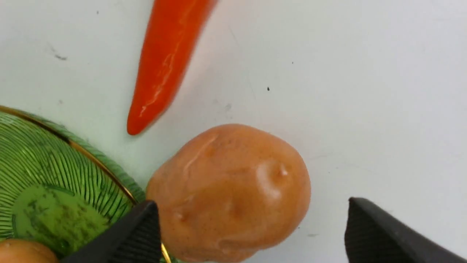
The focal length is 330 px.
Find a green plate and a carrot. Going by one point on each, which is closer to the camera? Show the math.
Green plate: at (54, 171), depth ~ 24.3 cm
Carrot: at (160, 66), depth ~ 17.8 cm
Compare the depths: 17.8 < 24.3
Closer: carrot
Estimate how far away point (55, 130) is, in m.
0.19
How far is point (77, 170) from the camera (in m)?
0.23
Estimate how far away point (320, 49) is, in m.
0.17
